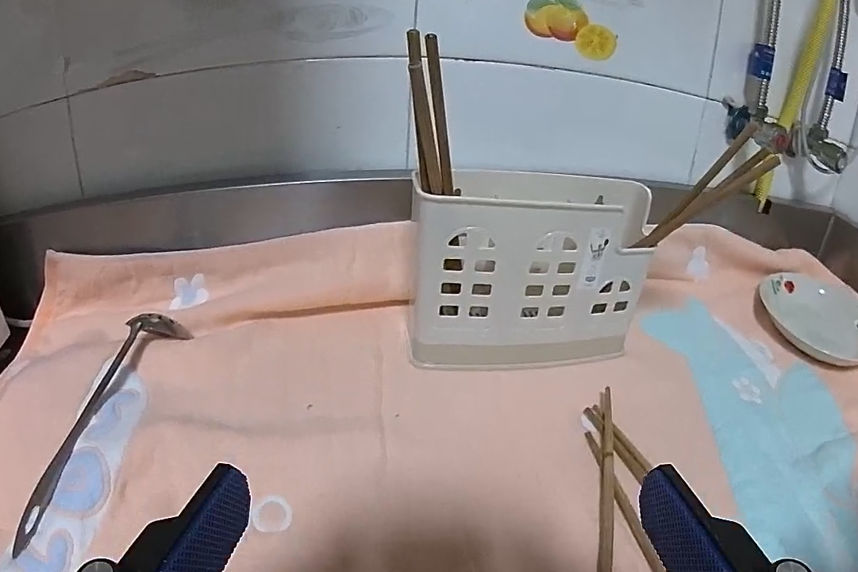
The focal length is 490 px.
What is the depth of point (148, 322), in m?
0.349
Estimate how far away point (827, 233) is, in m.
0.569
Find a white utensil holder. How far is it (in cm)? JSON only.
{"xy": [529, 272], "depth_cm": 34.7}
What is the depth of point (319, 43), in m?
0.357
